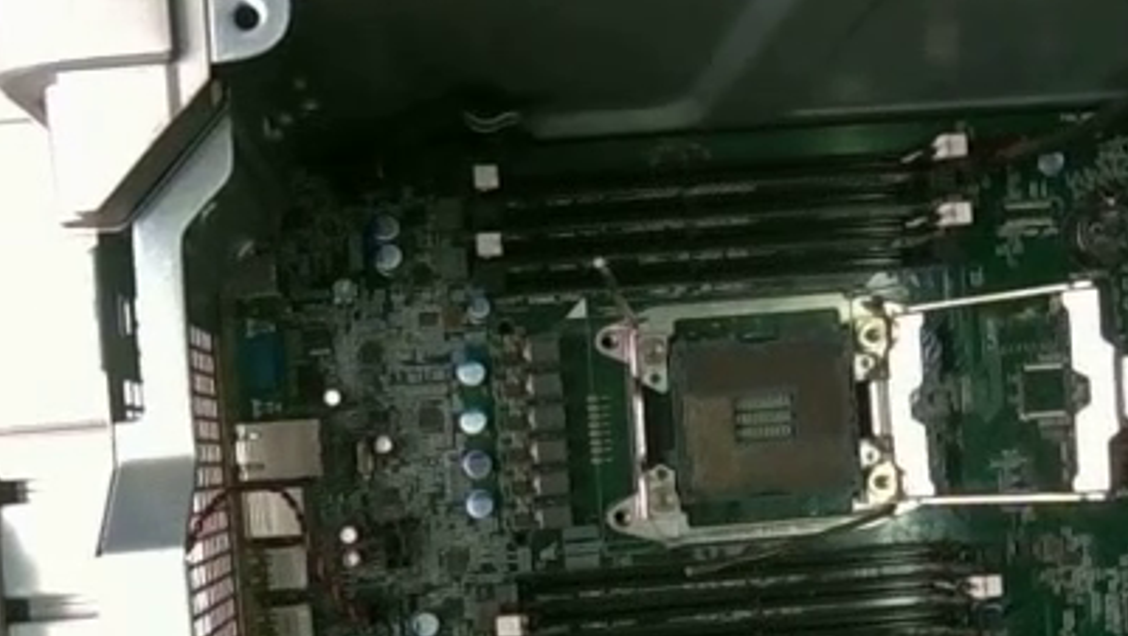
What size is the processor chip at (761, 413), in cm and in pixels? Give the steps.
Physical size ≈ 5.6 cm
Edge pixels: (676, 421), (853, 406)
Apparent size = √((853 - 676)² + (421 - 406)²) = 178 px
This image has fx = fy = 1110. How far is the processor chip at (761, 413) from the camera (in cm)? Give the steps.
Distance = focal length × physical size / apparent size = 1110 × 5.6 / 178 = 34.9 cm
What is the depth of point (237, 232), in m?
0.268
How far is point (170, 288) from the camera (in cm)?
21.5
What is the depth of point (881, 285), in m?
0.350
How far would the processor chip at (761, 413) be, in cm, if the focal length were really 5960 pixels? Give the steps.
Distance = focal length × physical size / apparent size = 5960 × 5.6 / 178 = 187.5 cm
